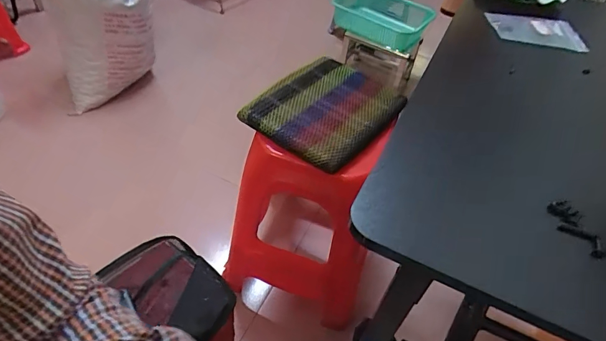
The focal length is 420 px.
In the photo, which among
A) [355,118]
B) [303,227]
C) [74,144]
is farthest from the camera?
[74,144]

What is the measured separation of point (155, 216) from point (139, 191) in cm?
16.4

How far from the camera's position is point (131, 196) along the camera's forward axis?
227.4 centimetres

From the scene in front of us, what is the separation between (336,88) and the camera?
919mm

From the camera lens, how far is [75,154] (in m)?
2.13

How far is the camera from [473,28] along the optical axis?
812 mm

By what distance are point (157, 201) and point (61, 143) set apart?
1.789 feet

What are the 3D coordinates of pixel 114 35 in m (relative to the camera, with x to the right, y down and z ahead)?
(-0.659, -0.470, 1.475)

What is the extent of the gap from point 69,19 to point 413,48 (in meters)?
1.31

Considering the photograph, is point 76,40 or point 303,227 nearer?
point 303,227

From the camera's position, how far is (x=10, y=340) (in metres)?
0.30

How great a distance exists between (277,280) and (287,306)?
98mm

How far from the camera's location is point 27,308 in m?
0.30

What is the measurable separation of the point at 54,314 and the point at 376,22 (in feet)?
5.48

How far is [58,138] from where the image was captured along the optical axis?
2.09m

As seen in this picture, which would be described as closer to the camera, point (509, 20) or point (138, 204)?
point (509, 20)

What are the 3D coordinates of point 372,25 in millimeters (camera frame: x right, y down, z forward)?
(287, -602, 1727)

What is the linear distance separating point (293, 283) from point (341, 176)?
360mm

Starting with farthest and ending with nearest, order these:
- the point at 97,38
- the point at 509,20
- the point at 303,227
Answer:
the point at 97,38 > the point at 303,227 > the point at 509,20

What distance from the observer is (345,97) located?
0.89 metres

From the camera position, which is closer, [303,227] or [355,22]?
[303,227]

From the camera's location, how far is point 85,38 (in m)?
1.51

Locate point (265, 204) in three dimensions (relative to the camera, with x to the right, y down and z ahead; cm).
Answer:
(-8.3, 7.4, 91.9)
